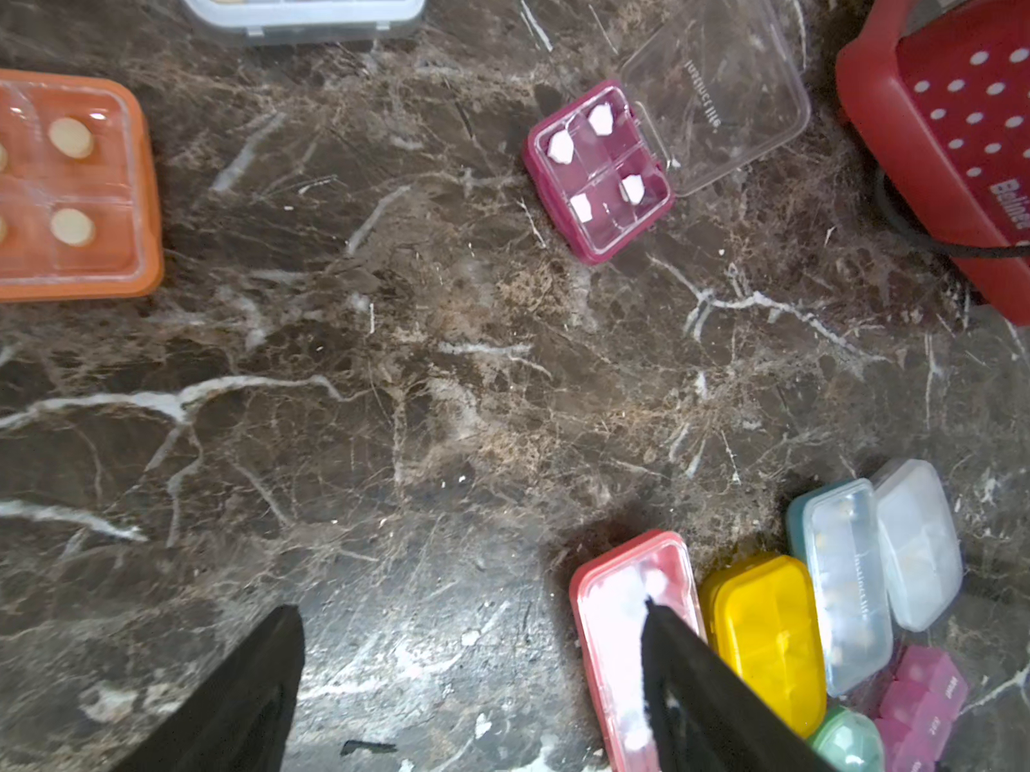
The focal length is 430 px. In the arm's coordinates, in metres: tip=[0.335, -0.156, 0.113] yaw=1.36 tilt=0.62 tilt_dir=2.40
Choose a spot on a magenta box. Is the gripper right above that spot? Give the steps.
Magenta box: pixel (615, 156)
Spot straight below the gripper: (390, 522)
Gap right in the picture ≈ 0.112 m
Gap up in the picture ≈ 0.169 m
Picture right, in the arm's axes = (cos(yaw), sin(yaw)) = (cos(1.36), sin(1.36)) = (0.209, 0.978)
Picture up, in the arm's axes = (-sin(yaw), cos(yaw)) = (-0.978, 0.209)
Move = gap right · picture right + gap up · picture up = 0.112 · (0.209, 0.978) + 0.169 · (-0.978, 0.209) = (-0.142, 0.145) m
Target = tip + move = (0.335, -0.156) + (-0.142, 0.145) = (0.193, -0.011) m
Distance to move = √((-0.142)² + 0.145²) = 0.203 m
Lined up (within 0.02 m)? 0.203 ≥ 0.02, so no
